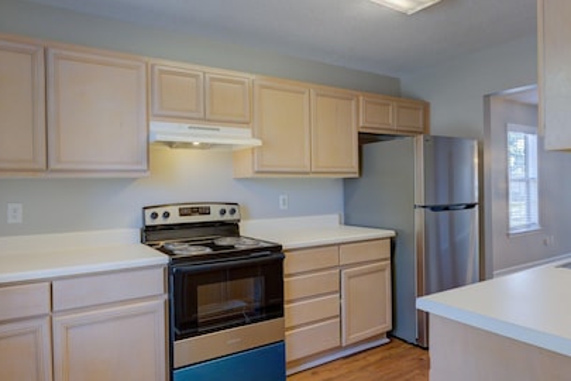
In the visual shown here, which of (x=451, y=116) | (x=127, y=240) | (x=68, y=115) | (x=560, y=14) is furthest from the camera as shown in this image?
(x=451, y=116)

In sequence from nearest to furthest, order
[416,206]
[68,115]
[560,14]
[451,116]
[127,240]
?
[560,14] < [68,115] < [127,240] < [416,206] < [451,116]

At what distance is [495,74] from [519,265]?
7.60ft

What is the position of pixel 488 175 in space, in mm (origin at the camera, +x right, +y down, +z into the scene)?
(1826, -141, 3729)

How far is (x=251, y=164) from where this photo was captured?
2698mm

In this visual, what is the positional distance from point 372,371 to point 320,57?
8.38 ft

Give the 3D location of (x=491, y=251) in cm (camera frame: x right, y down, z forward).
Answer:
(183, 55, 370)

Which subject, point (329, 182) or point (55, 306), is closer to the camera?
point (55, 306)

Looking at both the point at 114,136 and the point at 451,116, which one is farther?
the point at 451,116

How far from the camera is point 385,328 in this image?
10.2ft

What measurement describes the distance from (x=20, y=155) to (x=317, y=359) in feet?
7.68

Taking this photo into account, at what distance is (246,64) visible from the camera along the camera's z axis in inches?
117

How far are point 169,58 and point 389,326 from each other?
2.68 m

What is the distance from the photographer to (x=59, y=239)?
6.86 ft

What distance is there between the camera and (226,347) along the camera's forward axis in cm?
214

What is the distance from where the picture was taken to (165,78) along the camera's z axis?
7.36ft

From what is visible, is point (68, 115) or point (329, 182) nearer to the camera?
point (68, 115)

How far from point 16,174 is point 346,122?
2.43 meters

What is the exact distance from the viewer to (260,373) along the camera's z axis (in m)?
2.29

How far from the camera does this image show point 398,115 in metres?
3.61

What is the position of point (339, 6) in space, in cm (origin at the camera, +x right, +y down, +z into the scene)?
(32, -119, 245)

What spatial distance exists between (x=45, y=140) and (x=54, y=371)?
117cm

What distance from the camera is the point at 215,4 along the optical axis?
2310mm
